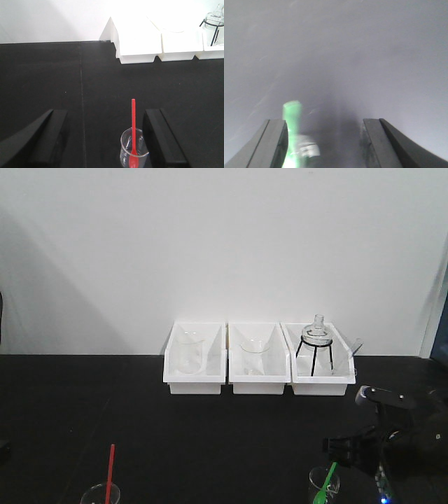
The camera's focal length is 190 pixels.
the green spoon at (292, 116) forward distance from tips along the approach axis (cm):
9.2
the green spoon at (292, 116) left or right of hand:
left
